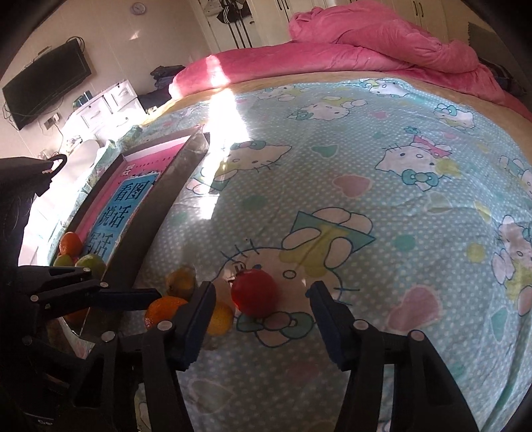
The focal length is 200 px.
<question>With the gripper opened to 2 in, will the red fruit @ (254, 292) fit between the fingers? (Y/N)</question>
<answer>Y.</answer>
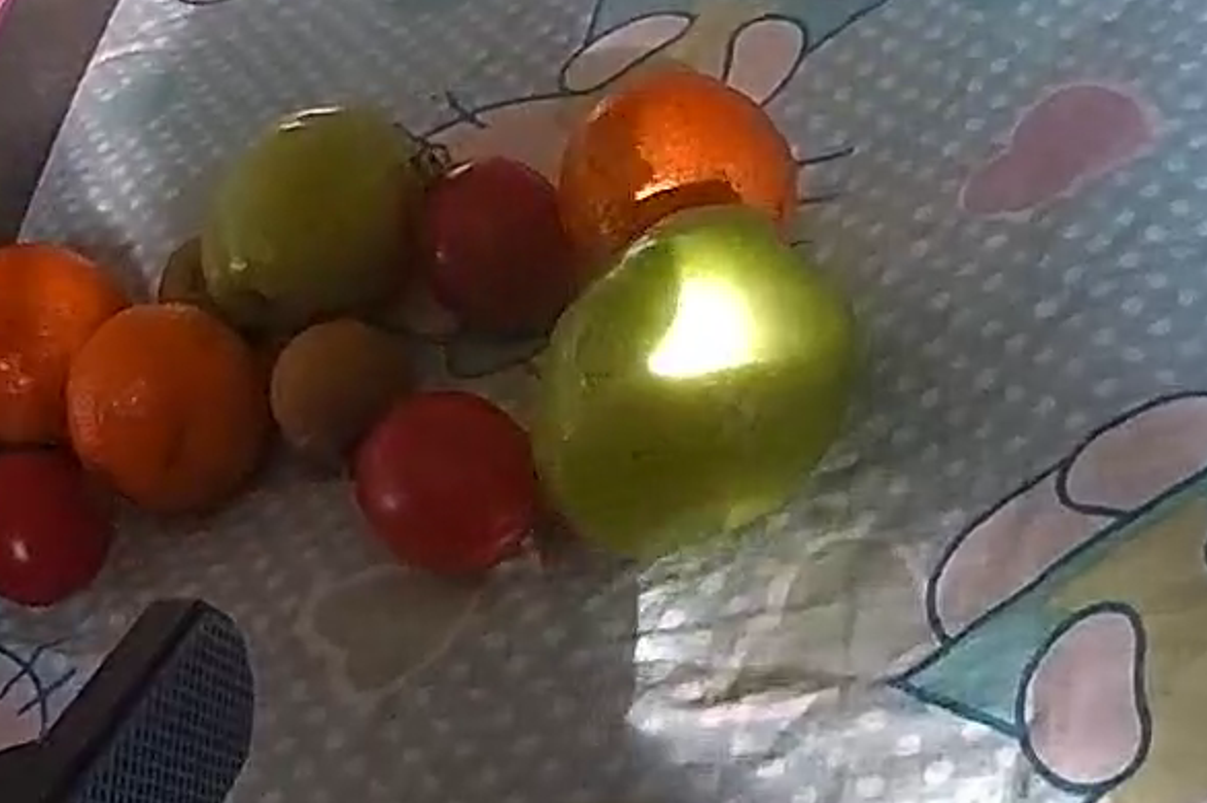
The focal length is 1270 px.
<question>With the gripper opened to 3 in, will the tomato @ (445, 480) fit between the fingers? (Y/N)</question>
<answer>Y.</answer>
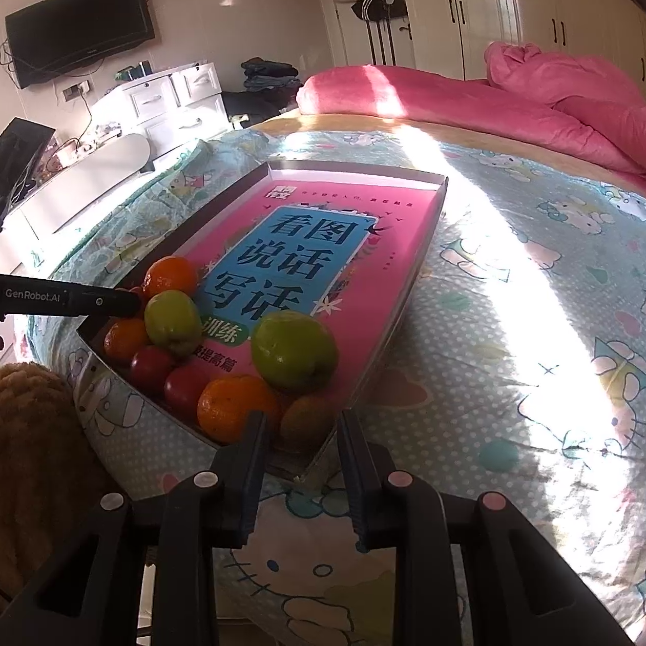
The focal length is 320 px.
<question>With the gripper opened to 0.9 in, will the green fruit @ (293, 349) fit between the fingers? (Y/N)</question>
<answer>N.</answer>
